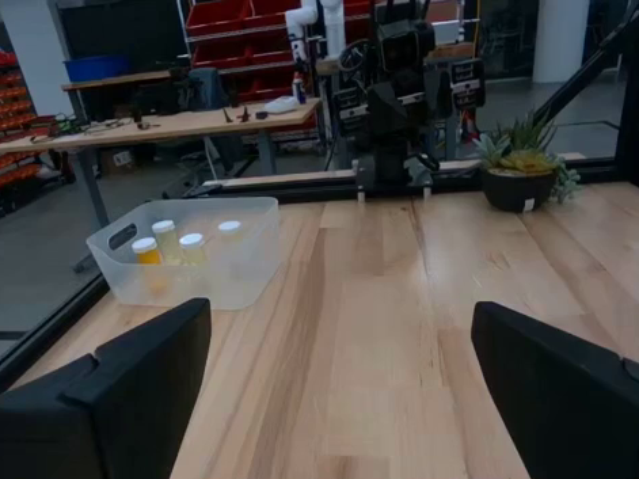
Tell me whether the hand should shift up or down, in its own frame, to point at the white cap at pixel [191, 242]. In the gripper frame, pointing straight at the white cap at pixel [191, 242] requires the gripper to move down.
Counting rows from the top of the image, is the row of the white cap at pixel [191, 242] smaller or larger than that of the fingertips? The row number is smaller for the white cap at pixel [191, 242].
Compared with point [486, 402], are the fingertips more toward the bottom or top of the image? The fingertips are closer to the top edge than point [486, 402].
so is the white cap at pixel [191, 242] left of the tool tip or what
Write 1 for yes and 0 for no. 1
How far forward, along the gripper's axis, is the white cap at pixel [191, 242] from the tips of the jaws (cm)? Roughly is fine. The white cap at pixel [191, 242] is 36 cm ahead.
